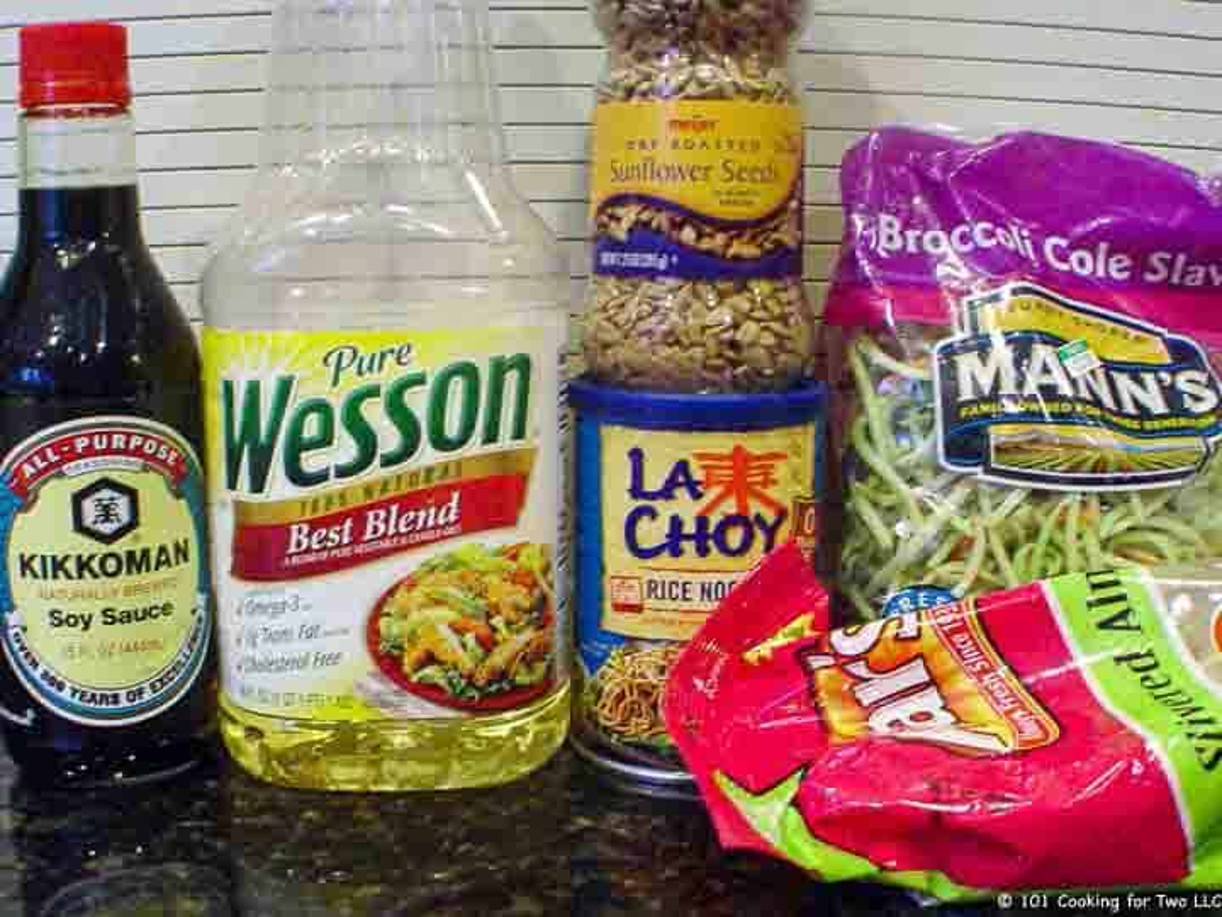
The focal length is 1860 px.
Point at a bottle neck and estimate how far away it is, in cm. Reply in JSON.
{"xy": [78, 175], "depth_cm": 55.8}
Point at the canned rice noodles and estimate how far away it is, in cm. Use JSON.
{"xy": [676, 540], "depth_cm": 56.1}
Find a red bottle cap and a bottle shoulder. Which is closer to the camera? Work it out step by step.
Red bottle cap: at (73, 65), depth: about 54.0 cm
Bottle shoulder: at (381, 260), depth: about 60.3 cm
Comparison: 54.0 < 60.3
Closer to the camera: red bottle cap
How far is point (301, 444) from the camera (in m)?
0.55
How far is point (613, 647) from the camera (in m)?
0.57
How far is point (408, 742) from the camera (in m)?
0.57
